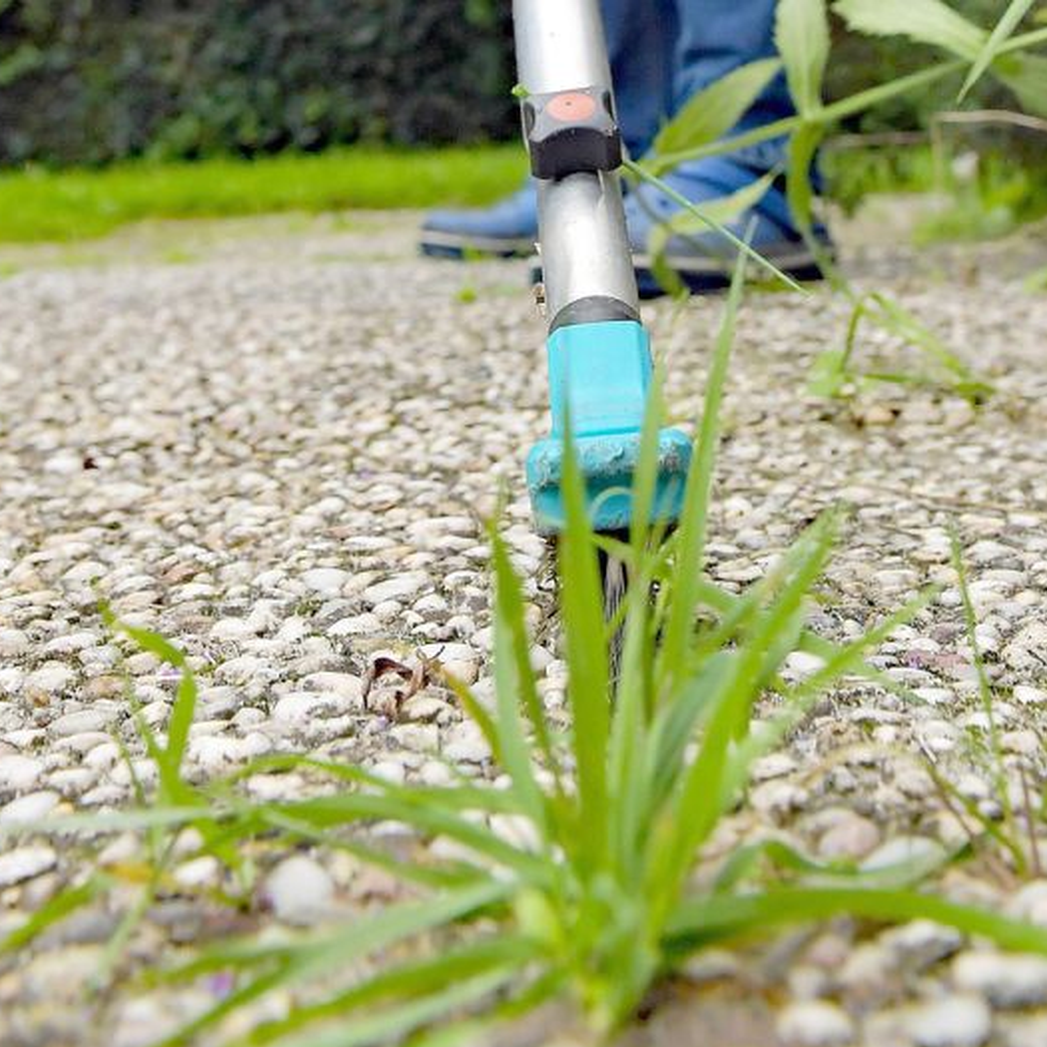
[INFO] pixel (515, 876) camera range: 100 cm.
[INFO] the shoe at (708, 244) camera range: 211 cm.
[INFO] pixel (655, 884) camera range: 97 cm.
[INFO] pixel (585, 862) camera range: 98 cm.
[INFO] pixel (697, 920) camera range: 98 cm.
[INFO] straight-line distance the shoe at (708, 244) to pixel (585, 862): 119 cm.
